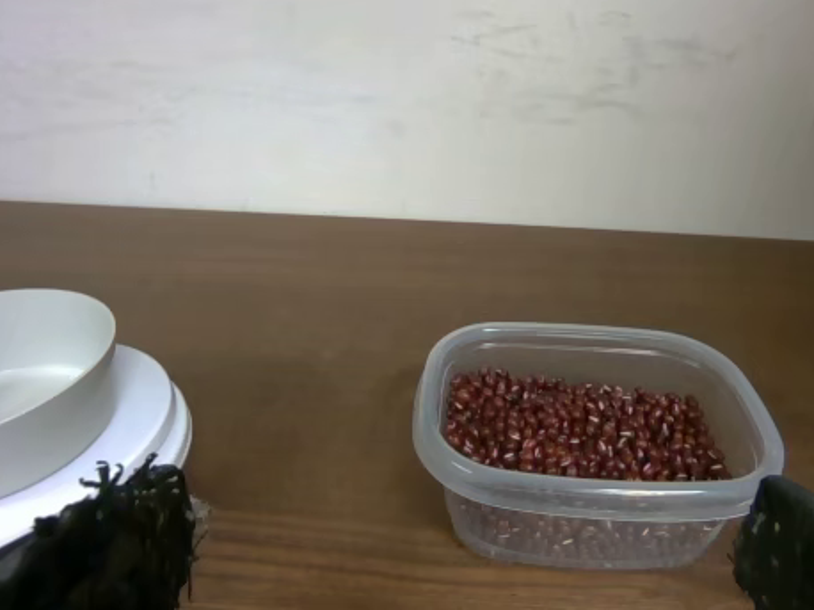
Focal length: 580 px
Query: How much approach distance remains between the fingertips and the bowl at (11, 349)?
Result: 191 mm
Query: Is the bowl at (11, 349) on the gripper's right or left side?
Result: left
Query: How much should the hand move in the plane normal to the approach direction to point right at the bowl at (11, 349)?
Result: 249 mm left; 85 mm down
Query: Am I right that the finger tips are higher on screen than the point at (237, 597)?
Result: yes
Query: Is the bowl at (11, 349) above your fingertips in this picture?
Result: yes
